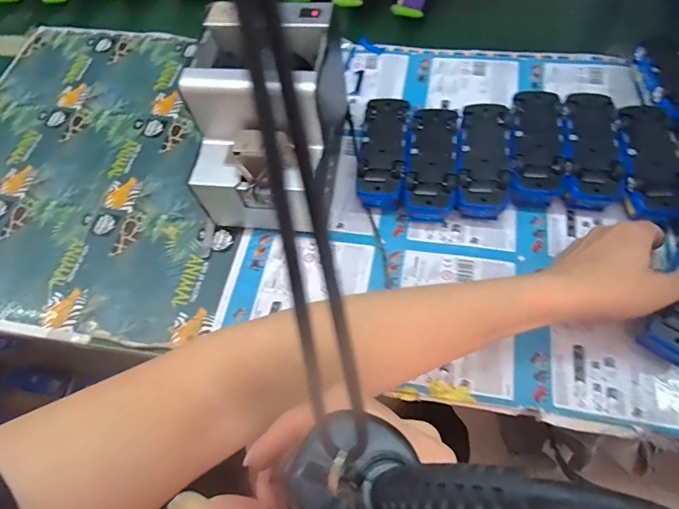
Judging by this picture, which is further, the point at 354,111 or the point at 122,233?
the point at 354,111

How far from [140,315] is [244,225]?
0.140m

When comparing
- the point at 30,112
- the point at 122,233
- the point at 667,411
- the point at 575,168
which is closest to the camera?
the point at 667,411

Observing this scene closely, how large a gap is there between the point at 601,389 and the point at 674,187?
0.677 feet

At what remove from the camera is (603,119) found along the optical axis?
45.2 cm

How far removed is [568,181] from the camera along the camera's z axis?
42.8 cm

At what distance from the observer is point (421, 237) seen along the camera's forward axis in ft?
1.502

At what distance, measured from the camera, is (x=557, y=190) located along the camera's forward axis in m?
0.429

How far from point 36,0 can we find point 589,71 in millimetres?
886

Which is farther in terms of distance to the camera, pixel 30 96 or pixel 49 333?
pixel 30 96

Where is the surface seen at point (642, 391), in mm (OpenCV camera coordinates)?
(258, 116, 366)

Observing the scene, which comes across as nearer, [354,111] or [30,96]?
[354,111]

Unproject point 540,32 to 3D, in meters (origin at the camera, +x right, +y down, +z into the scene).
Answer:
(0.414, -0.459, 0.891)

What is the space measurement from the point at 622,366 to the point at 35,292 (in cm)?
58.9

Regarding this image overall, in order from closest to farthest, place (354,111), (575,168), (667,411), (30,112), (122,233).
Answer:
(667,411), (575,168), (122,233), (354,111), (30,112)

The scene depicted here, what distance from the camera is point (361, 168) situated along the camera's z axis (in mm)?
462

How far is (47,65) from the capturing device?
66.4 centimetres

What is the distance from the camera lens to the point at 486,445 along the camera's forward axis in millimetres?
1020

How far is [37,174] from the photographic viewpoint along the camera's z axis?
559 mm

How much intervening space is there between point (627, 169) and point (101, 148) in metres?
0.609

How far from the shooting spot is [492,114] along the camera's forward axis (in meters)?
0.469

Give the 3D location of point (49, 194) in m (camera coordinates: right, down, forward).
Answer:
(-0.349, -0.073, 0.539)

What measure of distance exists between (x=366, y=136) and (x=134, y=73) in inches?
14.73
